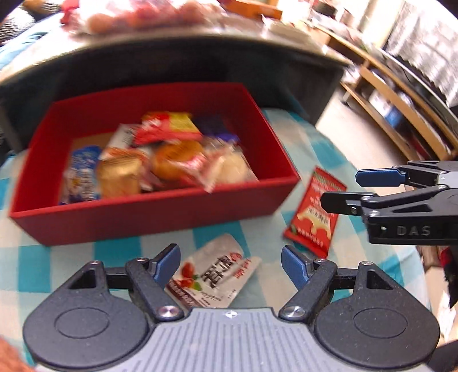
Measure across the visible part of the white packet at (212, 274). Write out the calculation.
Physical size ~ 5.7 cm
Edge pixels: (189, 256), (237, 294)
Size in pixels = sqrt((237 - 189)**2 + (294 - 256)**2) = 61 px
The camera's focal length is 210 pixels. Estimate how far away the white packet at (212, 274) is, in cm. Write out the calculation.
Distance from the camera = focal length * physical size / size in pixels = 210 * 5.7 / 61 = 19.6 cm
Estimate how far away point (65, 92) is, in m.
0.196
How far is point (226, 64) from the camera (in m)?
0.267
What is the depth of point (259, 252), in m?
0.223
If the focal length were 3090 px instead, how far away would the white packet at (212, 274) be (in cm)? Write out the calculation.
Distance from the camera = focal length * physical size / size in pixels = 3090 * 5.7 / 61 = 288.7 cm
